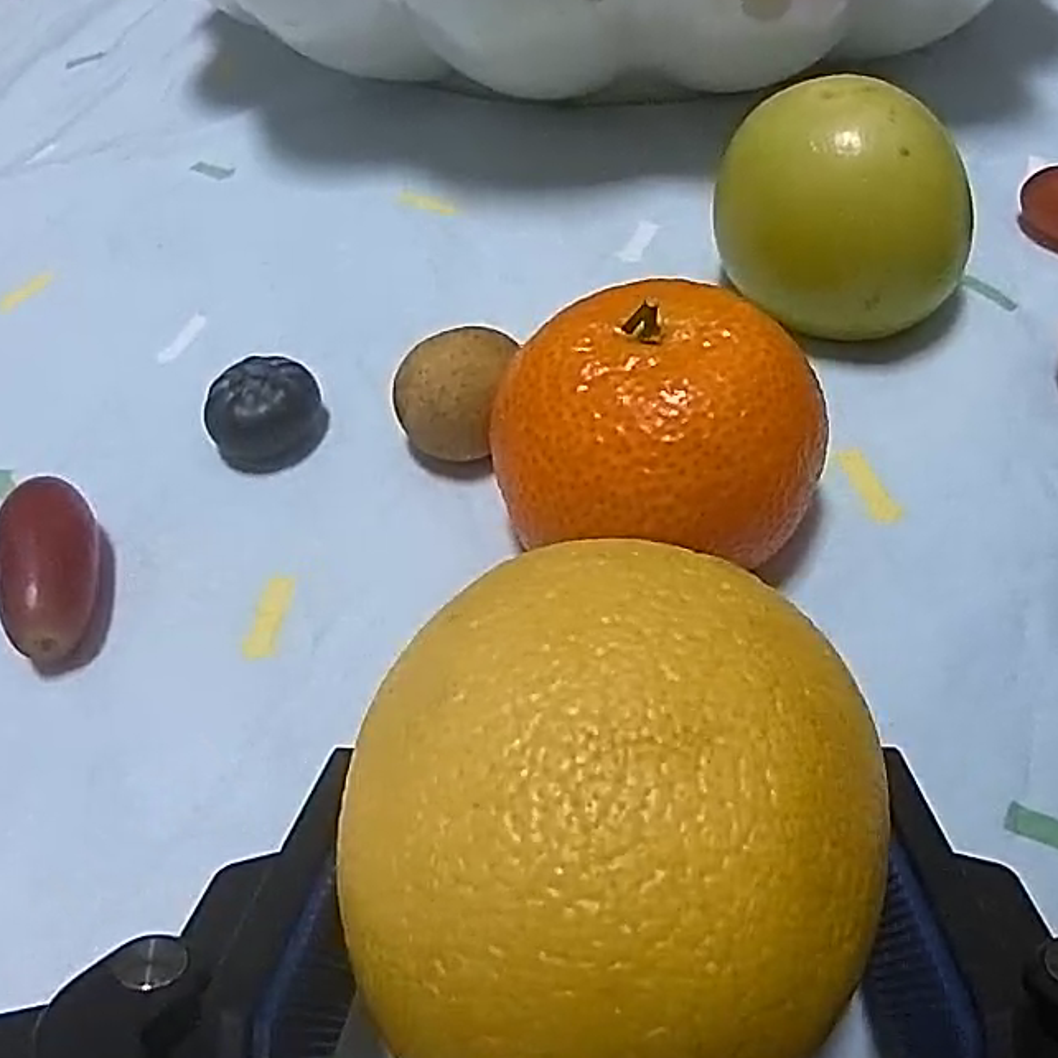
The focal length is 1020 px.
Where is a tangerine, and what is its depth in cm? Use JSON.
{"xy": [660, 424], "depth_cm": 12.7}
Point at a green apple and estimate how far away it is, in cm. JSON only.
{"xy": [844, 210], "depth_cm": 15.9}
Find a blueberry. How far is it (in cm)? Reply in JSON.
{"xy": [264, 411], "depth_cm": 16.5}
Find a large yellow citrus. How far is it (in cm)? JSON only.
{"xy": [610, 844], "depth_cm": 7.4}
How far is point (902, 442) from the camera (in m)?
0.165
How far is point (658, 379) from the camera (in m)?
0.129
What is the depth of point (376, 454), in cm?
17.0
